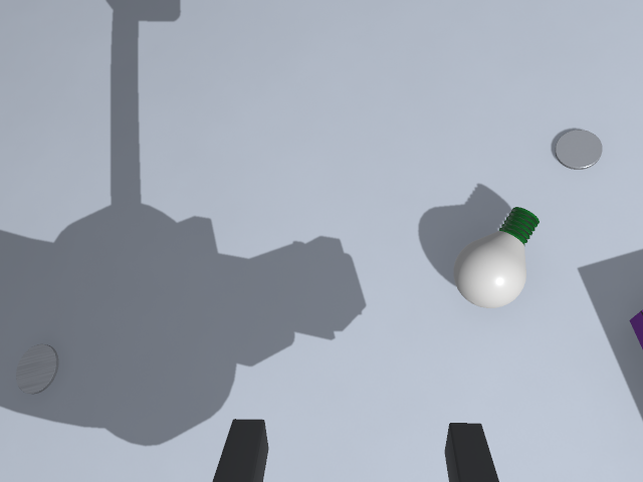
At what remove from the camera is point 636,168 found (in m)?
0.202

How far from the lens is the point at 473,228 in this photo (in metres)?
0.216

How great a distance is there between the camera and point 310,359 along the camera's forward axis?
0.722 ft

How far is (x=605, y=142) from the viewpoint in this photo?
210 millimetres

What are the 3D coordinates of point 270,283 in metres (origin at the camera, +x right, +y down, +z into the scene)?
(-0.024, 0.020, 0.239)

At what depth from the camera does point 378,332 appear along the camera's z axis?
0.704ft

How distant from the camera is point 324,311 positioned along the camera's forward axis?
0.226m

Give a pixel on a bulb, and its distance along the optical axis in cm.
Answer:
[496,262], 18.1 cm

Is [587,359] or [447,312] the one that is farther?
[447,312]

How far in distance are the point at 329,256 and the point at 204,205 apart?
0.250ft

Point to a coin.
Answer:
(579, 150)

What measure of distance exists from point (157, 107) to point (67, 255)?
97mm

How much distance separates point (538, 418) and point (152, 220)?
0.678ft

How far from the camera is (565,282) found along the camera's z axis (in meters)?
0.197

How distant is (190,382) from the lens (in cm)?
23.5

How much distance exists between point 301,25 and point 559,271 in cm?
19.2

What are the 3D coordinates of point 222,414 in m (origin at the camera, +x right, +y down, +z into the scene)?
(-0.043, 0.076, 0.225)
